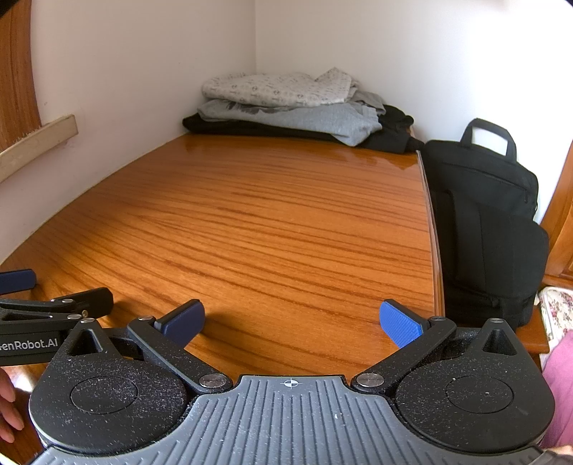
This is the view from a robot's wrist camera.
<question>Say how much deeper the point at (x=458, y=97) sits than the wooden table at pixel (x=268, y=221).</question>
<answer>About 11.2 inches</answer>
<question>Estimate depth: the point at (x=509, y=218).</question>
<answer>About 18.8 inches</answer>
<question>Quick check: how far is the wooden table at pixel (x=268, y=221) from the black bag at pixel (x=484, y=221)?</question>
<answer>About 19.3 inches</answer>
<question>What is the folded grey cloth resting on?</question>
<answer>The folded grey cloth is on top of something black at the far end of the wooden surface.</answer>
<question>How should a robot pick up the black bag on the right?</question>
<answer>Lift it by its top handle.</answer>
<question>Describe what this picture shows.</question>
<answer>A gripper with black and blue fingers faces a mostly empty wooden surface, with a pile of folded fabric at the far end and a black backpack-like bag to the right.</answer>
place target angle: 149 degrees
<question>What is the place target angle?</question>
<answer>The place target angle is 149 degrees.</answer>
